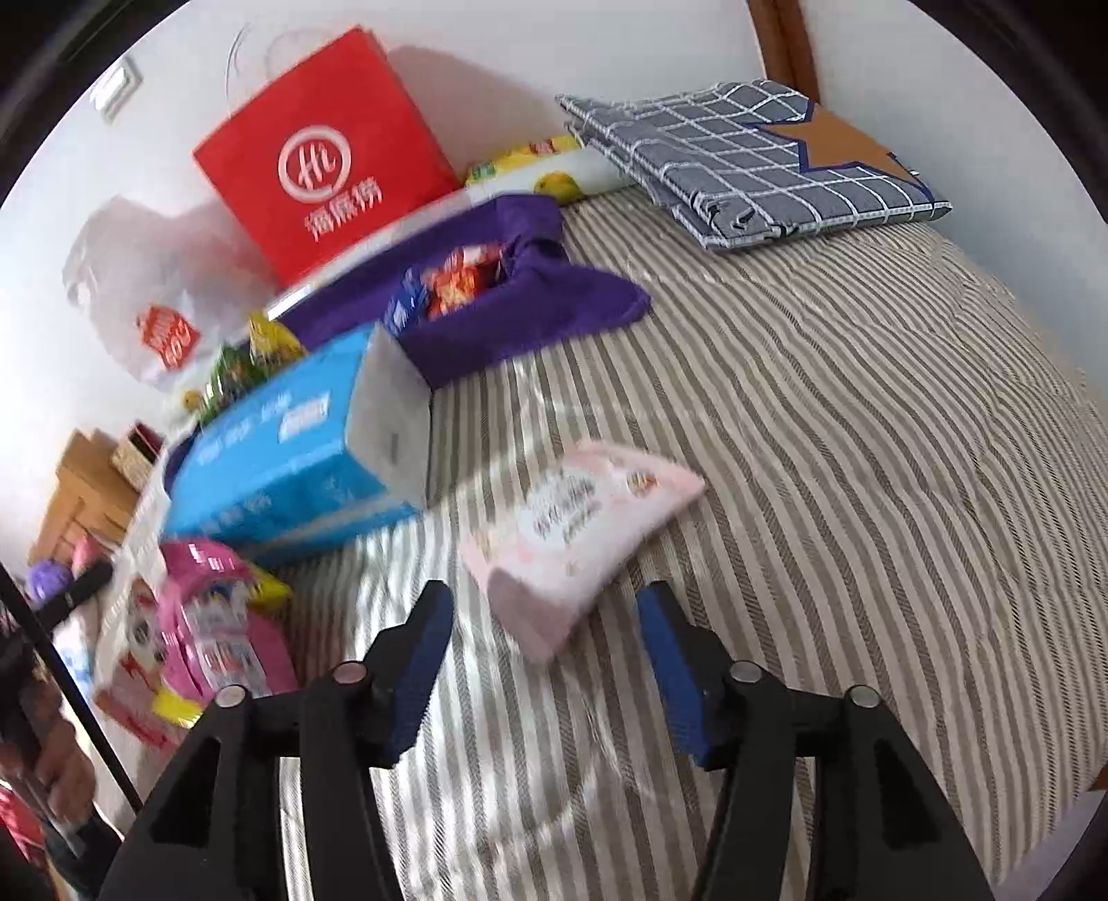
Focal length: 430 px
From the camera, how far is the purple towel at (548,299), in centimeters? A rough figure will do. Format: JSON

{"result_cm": 20}

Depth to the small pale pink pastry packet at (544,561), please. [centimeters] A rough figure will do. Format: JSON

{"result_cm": 13}

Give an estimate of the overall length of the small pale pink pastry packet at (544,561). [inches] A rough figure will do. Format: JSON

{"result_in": 3}

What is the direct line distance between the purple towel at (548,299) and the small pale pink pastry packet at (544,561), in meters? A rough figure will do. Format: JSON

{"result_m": 0.13}

